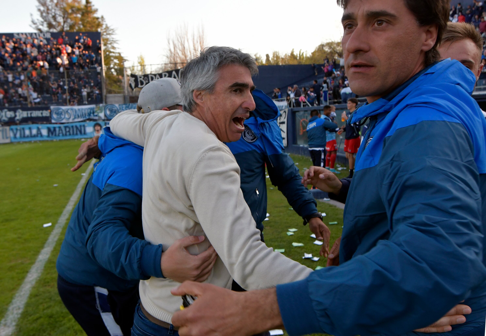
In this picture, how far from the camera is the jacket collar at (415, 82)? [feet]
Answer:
4.0
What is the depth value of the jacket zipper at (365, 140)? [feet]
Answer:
4.2
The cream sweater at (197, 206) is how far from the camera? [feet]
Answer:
4.2
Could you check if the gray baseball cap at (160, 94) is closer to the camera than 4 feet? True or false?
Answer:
false
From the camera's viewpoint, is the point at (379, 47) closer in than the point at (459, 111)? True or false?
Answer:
false
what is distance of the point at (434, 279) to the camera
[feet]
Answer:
3.1
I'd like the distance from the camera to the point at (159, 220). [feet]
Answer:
4.7
